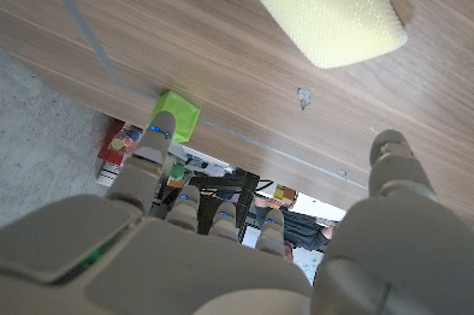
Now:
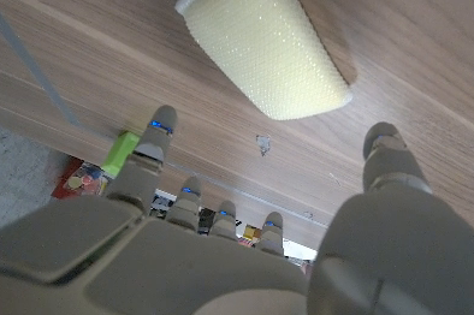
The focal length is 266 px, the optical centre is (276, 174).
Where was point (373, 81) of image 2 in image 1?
[431, 19]
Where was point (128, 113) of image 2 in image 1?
[171, 71]
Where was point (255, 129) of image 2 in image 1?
[297, 81]
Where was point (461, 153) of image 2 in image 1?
out of view
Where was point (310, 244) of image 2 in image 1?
[340, 204]
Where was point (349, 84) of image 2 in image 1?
[404, 25]
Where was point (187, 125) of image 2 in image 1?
[227, 81]
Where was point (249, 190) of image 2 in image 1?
[284, 148]
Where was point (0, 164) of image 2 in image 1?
[54, 126]
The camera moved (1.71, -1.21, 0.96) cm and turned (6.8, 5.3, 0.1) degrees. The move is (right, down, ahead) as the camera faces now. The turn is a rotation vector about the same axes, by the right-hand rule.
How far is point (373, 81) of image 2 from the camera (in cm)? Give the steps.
Same point in image 1: (431, 19)
Lens distortion: small, but non-square pixels can throw off triangulation
Depth by eye: about 17.9 cm
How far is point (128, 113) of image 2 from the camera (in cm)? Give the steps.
Same point in image 1: (171, 71)
Lens distortion: small, but non-square pixels can throw off triangulation
Depth by eye: about 33.7 cm
